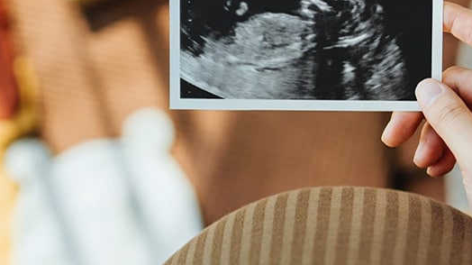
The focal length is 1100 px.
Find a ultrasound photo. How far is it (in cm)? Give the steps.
Position in the image: (303, 11)
Endpoints: (173, 17), (439, 4)
Apparent size = sqrt((439 - 173)^2 + (17 - 4)^2) = 266 px
Real size: about 12.7 cm
Depth = focal length * real size / apparent size = 1100 * 12.7 / 266 = 52.5 cm
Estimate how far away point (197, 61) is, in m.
0.53
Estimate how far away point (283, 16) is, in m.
0.52
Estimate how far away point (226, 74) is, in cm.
52.7
